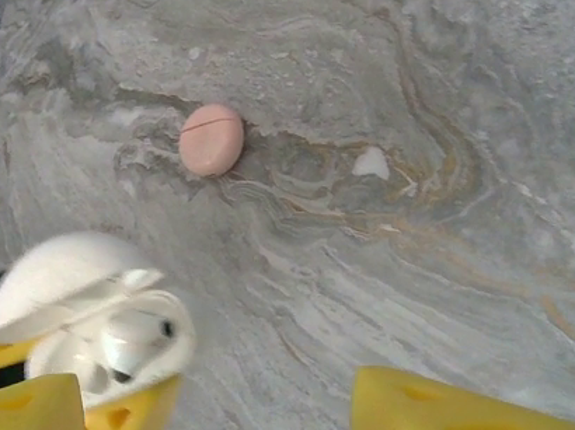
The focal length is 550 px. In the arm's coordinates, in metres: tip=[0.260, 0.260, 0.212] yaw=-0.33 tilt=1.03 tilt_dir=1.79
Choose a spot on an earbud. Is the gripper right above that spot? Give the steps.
Earbud: pixel (135, 336)
Going straight down, the gripper lands at: (518, 396)
Offset right in the picture ≈ -0.032 m
Offset up in the picture ≈ 0.013 m
Picture right, in the arm's axes = (cos(yaw), sin(yaw)) = (cos(-0.33), sin(-0.33)) = (0.946, -0.324)
Picture up, in the arm's axes = (-sin(yaw), cos(yaw)) = (0.324, 0.946)
Move = offset right × picture right + offset up × picture up = -0.032 × (0.946, -0.324) + 0.013 × (0.324, 0.946) = (-0.026, 0.023) m
New position = tip + move = (0.260, 0.260) + (-0.026, 0.023) = (0.234, 0.283) m
Distance to move = √((-0.026)² + 0.023²) = 0.035 m
Lined up (within 0.02 m)? 0.035 ≥ 0.02, so no
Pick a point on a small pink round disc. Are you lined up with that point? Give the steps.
Small pink round disc: pixel (211, 146)
Going straight down, the gripper lands at: (518, 396)
Offset right in the picture ≈ -0.145 m
Offset up in the picture ≈ 0.157 m
Picture right, in the arm's axes = (cos(yaw), sin(yaw)) = (cos(-0.33), sin(-0.33)) = (0.946, -0.324)
Picture up, in the arm's axes = (-sin(yaw), cos(yaw)) = (0.324, 0.946)
Move = offset right × picture right + offset up × picture up = -0.145 × (0.946, -0.324) + 0.157 × (0.324, 0.946) = (-0.086, 0.196) m
New position = tip + move = (0.260, 0.260) + (-0.086, 0.196) = (0.174, 0.456) m
Distance to move = √((-0.086)² + 0.196²) = 0.214 m
Lined up (within 0.02 m)? 0.214 ≥ 0.02, so no
